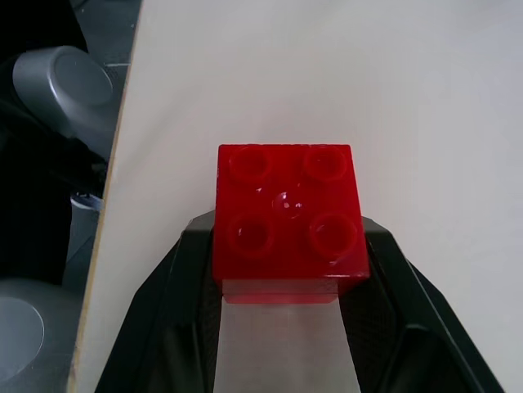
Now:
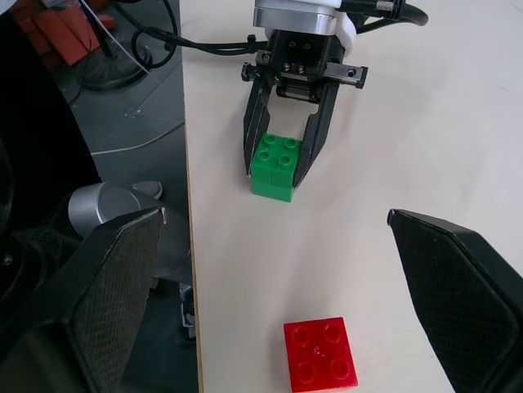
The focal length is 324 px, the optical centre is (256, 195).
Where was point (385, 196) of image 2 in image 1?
[431, 51]
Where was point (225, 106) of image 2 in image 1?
out of view
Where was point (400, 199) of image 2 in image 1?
[455, 56]
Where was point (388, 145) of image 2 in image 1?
out of view
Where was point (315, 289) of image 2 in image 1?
hidden
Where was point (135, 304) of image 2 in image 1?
on the gripper
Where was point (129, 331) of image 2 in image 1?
on the gripper
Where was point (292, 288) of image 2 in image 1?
hidden
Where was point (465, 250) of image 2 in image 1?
on the gripper
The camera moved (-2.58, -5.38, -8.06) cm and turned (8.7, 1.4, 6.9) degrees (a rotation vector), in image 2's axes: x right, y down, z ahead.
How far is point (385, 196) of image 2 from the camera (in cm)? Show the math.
In image 1: (431, 51)
Lens distortion: small
Corrected for the turn = (431, 51) rotated by (-8.7, -1.4, -6.9) degrees = (397, 90)
Disparity in y = 90 - 196 = -106 px
Pixels from centre = 90 - 195 = -105 px
Depth = (focal length * move down - pixels from centre * move ahead) / disparity = (324 * (-5.38) - (-105) * (-8.06)) / (-106) = (-1743.12 - 846.3) / (-106) = -2589.42 / (-106) = 24.4 cm
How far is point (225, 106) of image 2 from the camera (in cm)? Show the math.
In image 1: out of view, so can't triangulate
Depth ~ 32.3 cm
